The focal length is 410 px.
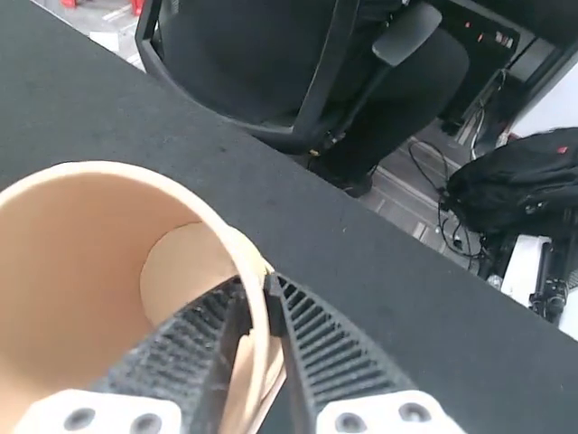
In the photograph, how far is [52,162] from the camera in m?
0.370

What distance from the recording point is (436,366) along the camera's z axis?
0.342 meters

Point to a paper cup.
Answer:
(91,272)

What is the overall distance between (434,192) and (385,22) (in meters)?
0.469

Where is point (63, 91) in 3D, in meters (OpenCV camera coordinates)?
(-0.219, -0.119, 0.409)

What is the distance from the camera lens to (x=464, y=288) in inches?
14.95

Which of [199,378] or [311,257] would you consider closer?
[199,378]

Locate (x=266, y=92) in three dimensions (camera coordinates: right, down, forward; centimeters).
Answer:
(-2.6, -18.4, 63.4)

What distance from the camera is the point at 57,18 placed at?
1.498 ft

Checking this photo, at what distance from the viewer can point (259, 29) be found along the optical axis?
1.857 ft

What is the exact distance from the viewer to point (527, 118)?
35.26 inches

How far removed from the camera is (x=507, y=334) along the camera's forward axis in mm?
365

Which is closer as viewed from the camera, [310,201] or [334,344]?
[334,344]

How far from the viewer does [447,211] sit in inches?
35.61

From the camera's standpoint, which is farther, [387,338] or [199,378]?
[387,338]

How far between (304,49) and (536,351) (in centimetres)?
44.6

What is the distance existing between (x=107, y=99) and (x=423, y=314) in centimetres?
36.6

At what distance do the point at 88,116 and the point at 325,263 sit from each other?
0.881 ft
